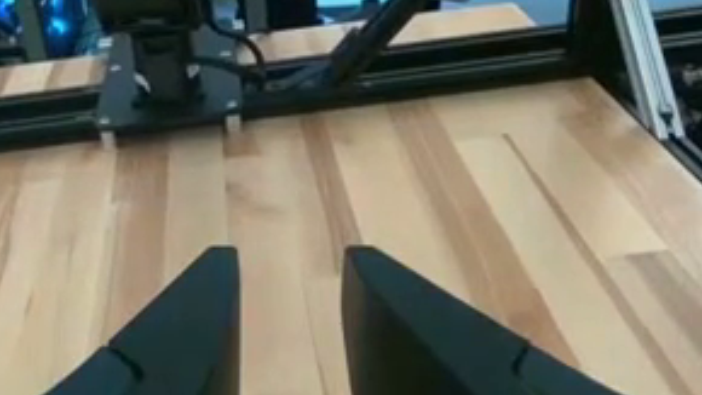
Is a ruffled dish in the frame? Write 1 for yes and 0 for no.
0

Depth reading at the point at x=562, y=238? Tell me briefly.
It's about 20.5 in away.

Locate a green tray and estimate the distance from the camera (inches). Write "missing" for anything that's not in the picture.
missing

